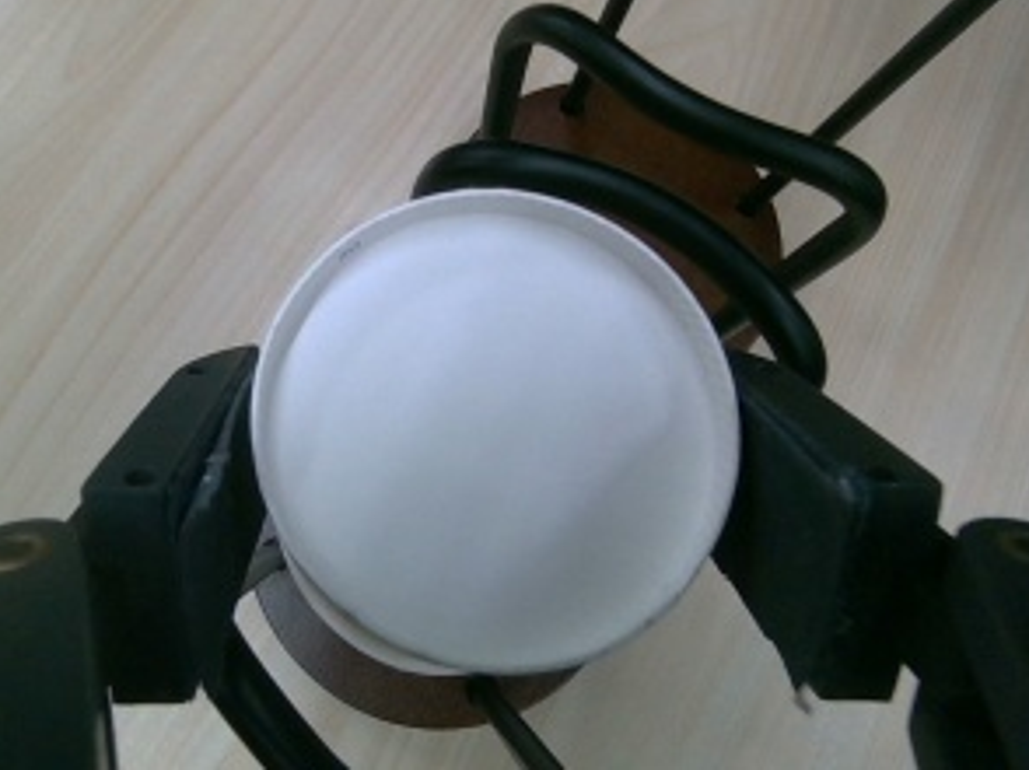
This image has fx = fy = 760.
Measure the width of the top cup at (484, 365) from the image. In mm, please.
51 millimetres.
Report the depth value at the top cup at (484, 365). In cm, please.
8.1 centimetres.
